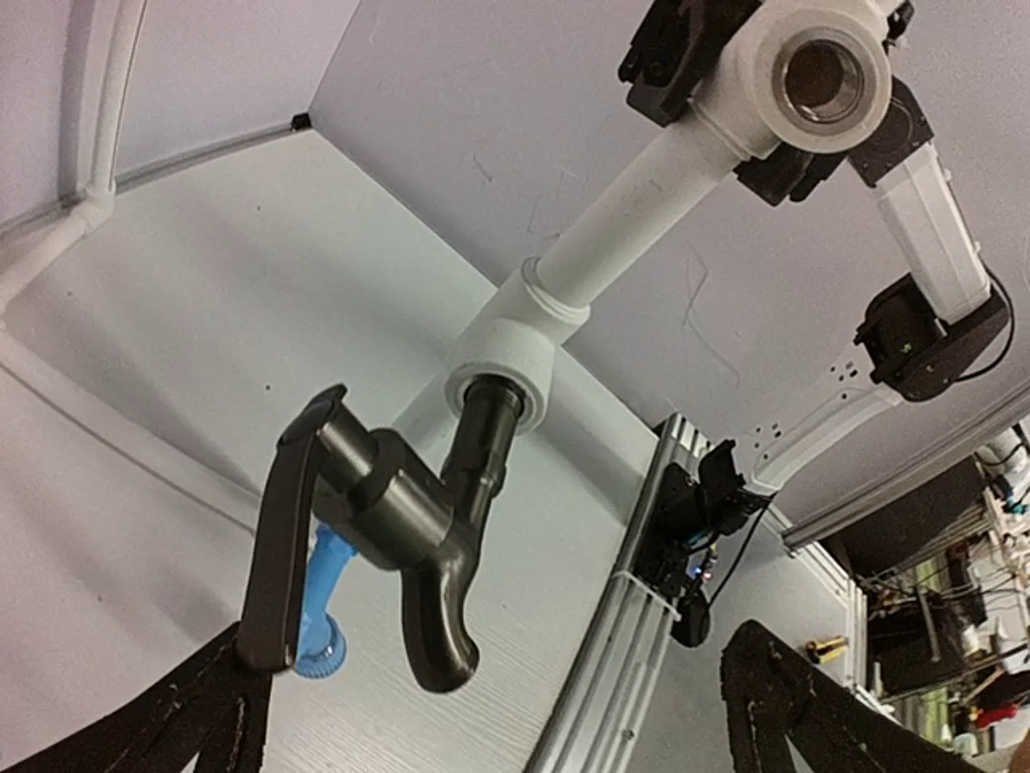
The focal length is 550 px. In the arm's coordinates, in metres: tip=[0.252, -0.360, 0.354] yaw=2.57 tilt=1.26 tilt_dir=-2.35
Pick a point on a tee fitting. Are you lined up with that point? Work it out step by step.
Tee fitting: at (499, 348)
Spot straight below the gripper: (246, 729)
Gap right in the image ≈ 0.015 m
Gap up in the image ≈ 0.113 m
Image right, in the arm's axes = (cos(yaw), sin(yaw)) = (cos(2.57), sin(2.57)) = (-0.841, 0.541)
Image up, in the arm's axes = (-sin(yaw), cos(yaw)) = (-0.541, -0.841)
Move = gap right × image right + gap up × image up = 0.015 × (-0.841, 0.541) + 0.113 × (-0.541, -0.841) = (-0.074, -0.087) m
Goal = tip + move = (0.252, -0.360) + (-0.074, -0.087) = (0.178, -0.447) m
Length of the move = √((-0.074)² + (-0.087)²) = 0.114 m
Lined up (within 0.02 m)? 0.114 ≥ 0.02, so no
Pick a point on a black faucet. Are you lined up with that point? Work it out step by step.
Black faucet: at (412, 514)
Spot straight below the gripper: (246, 729)
Gap right in the image ≈ -0.011 m (as if seen from straight overhead; perspective puts the point's pixel right of the landing spot)
Gap up in the image ≈ 0.041 m
Image right, in the arm's axes = (cos(yaw), sin(yaw)) = (cos(2.57), sin(2.57)) = (-0.841, 0.541)
Image up, in the arm's axes = (-sin(yaw), cos(yaw)) = (-0.541, -0.841)
Move = gap right × image right + gap up × image up = -0.011 × (-0.841, 0.541) + 0.041 × (-0.541, -0.841) = (-0.013, -0.040) m
Goal = tip + move = (0.252, -0.360) + (-0.013, -0.040) = (0.239, -0.400) m
Length of the move = √((-0.013)² + (-0.040)²) = 0.042 m
Lined up (within 0.02 m)? 0.042 ≥ 0.02, so no
